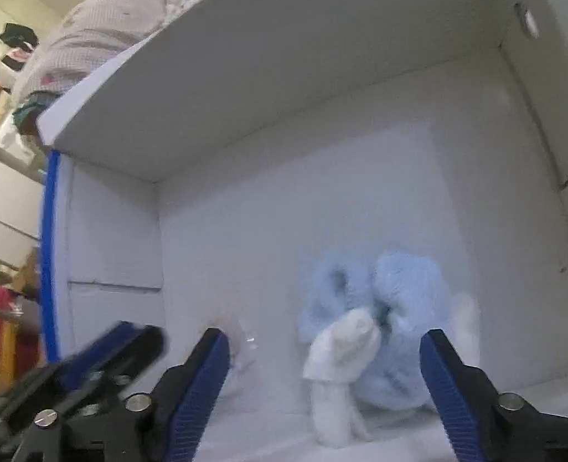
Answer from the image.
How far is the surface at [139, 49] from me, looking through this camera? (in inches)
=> Estimated at 6.6 inches.
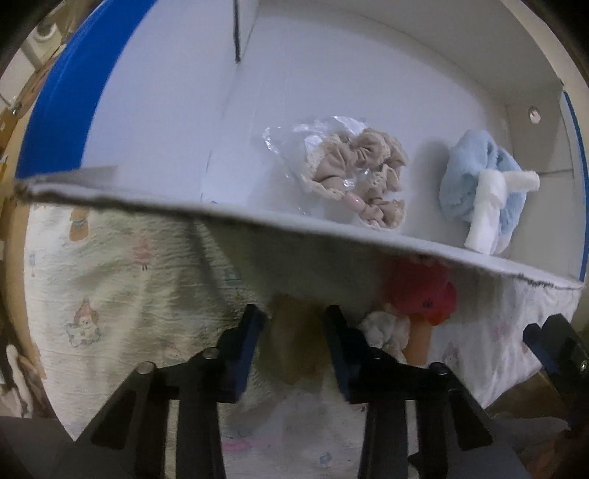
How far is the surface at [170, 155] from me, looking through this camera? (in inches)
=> Estimated at 4.6 inches.
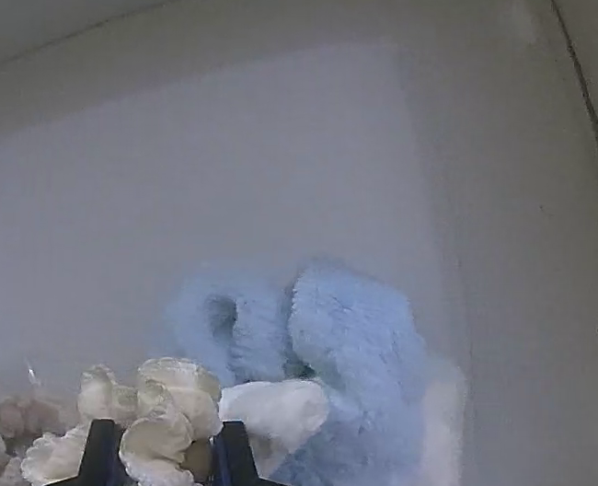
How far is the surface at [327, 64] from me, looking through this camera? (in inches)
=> Estimated at 8.0 inches.
